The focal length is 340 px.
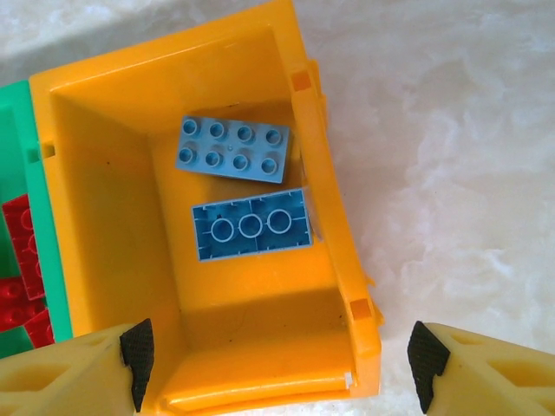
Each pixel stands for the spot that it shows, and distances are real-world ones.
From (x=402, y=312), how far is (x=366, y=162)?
90mm

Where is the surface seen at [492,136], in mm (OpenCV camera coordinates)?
(120, -42, 189)

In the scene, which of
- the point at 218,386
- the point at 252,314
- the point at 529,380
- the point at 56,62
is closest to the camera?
the point at 529,380

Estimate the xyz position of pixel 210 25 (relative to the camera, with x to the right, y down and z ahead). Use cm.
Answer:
(-2.7, -7.6, 13.8)

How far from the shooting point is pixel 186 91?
0.174m

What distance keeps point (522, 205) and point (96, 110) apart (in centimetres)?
23.1

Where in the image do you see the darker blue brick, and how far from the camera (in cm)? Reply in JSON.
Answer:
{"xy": [252, 225], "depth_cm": 18.5}

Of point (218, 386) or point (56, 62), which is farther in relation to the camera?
point (56, 62)

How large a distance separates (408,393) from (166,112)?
213 millimetres

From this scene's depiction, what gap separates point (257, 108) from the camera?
0.686 feet

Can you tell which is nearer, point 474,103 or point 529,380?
point 529,380

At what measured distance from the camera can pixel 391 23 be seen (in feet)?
0.654

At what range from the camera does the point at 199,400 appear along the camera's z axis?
0.554 ft

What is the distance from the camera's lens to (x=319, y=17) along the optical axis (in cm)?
20.6

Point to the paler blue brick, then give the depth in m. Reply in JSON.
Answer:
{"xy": [232, 150], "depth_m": 0.190}

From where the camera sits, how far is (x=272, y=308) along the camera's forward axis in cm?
20.7

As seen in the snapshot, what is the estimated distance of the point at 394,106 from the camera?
199 millimetres

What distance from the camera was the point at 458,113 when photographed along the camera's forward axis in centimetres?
19.2

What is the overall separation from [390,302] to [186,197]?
0.456ft
